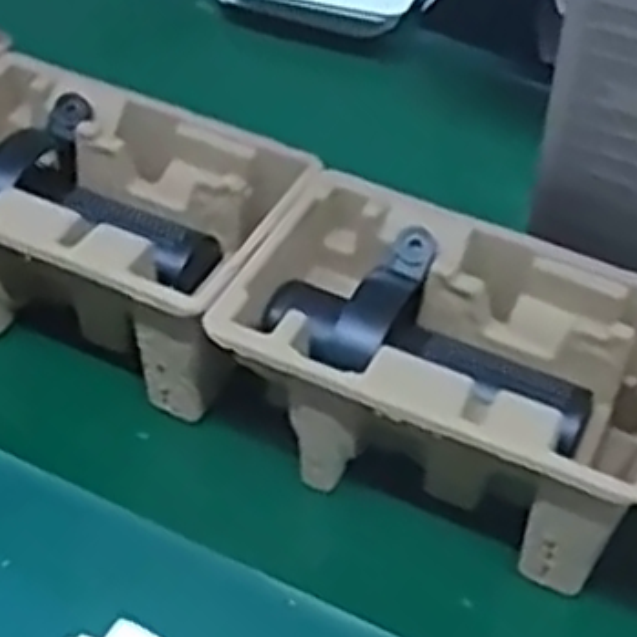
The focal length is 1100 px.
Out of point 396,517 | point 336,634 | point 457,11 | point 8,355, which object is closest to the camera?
point 336,634

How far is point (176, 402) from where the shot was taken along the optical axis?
2.053 feet

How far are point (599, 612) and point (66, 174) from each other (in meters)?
0.395

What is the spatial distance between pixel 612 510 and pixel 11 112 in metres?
0.437

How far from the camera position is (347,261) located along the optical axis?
0.632 m

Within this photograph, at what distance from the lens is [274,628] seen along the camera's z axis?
53.9 centimetres

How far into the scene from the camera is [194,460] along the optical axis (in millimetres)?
635

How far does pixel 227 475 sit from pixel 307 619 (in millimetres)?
118

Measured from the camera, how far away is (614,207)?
0.644 meters

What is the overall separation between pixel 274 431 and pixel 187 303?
0.361 ft

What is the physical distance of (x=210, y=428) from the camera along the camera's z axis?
634 mm

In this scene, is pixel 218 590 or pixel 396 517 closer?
pixel 218 590

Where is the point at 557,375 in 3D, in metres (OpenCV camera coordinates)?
(0.124, 0.029, 0.572)

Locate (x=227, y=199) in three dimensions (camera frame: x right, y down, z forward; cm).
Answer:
(-5.2, -6.7, 62.5)

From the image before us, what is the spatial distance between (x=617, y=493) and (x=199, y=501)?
0.818ft

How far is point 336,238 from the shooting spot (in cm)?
63.2

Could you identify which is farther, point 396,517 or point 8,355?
point 8,355

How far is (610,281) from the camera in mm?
584

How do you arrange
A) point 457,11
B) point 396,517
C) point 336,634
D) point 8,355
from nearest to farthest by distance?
point 336,634, point 396,517, point 8,355, point 457,11

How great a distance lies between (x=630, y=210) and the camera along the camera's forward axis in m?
0.638

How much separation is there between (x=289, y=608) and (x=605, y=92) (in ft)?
1.048

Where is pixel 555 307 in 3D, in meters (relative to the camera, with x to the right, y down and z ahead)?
(0.129, -0.006, 0.597)

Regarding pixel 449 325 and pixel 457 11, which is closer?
pixel 449 325
